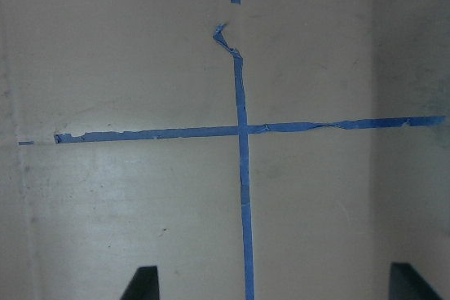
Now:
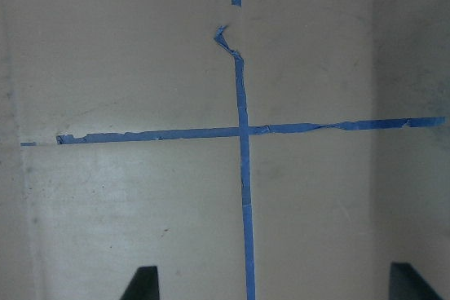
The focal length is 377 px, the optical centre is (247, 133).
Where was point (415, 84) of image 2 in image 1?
[415, 83]
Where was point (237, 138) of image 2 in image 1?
[236, 137]
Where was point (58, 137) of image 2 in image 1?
[56, 136]
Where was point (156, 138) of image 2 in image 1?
[155, 138]
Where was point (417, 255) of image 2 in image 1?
[417, 255]
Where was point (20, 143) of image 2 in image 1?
[18, 142]
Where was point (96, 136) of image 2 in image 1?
[94, 135]
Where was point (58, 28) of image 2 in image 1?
[56, 27]
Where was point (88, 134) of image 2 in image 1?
[86, 133]
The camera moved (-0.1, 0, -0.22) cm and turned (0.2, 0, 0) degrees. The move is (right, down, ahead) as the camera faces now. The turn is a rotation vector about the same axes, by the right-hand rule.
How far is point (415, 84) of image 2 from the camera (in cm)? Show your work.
Match in image 1: (415, 83)
Lens distortion: small
Without the rotation = (415, 83) rotated by (-0.2, 0, 0) degrees = (415, 84)
Shift in x = 415 − 415 = 0 px, too small to triangulate
Depth ≈ 40.7 cm
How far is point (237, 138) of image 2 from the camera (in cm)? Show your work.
Match in image 1: (236, 137)
Lens distortion: small
Without the rotation = (236, 137) rotated by (-0.2, 0, 0) degrees = (236, 138)
Shift in x = 236 − 237 = -1 px, too small to triangulate
Depth ≈ 41.8 cm
